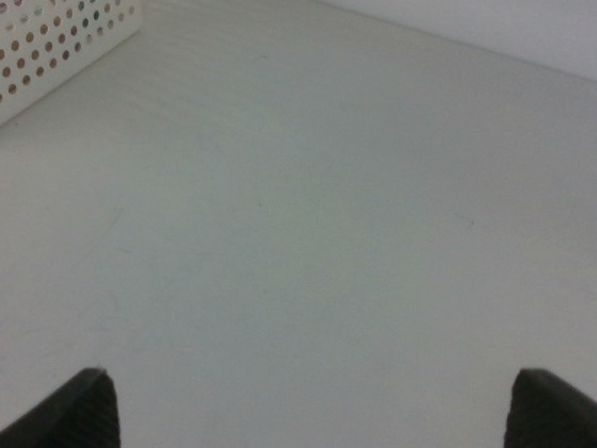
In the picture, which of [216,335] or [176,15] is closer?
[216,335]

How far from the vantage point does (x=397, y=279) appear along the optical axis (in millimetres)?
418

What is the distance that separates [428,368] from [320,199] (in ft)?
0.52

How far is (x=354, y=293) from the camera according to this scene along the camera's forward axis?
0.41 metres

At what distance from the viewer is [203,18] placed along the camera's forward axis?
0.69 metres

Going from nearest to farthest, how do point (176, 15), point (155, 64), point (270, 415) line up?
1. point (270, 415)
2. point (155, 64)
3. point (176, 15)

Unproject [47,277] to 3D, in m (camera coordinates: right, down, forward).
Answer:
(-0.167, 0.036, 0.432)

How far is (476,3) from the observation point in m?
0.61

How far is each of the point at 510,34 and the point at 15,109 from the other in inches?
17.46

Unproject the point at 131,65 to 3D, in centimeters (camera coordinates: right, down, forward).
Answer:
(-16.0, -15.1, 62.6)

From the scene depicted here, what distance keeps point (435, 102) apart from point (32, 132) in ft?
1.12

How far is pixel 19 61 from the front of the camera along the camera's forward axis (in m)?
0.55

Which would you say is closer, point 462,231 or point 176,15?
point 462,231

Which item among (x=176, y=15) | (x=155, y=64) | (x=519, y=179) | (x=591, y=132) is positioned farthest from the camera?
(x=176, y=15)

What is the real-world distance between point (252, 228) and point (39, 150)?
0.21 m

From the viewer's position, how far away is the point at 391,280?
41.7 centimetres

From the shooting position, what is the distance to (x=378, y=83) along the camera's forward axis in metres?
0.58

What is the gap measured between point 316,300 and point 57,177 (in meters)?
0.24

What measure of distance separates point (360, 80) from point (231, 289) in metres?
0.26

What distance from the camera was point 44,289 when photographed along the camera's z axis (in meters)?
0.42

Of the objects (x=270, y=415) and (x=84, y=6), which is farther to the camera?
(x=84, y=6)

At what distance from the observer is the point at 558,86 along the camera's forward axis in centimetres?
56.2

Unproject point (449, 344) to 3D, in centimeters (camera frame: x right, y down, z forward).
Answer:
(8.7, 6.9, 38.0)
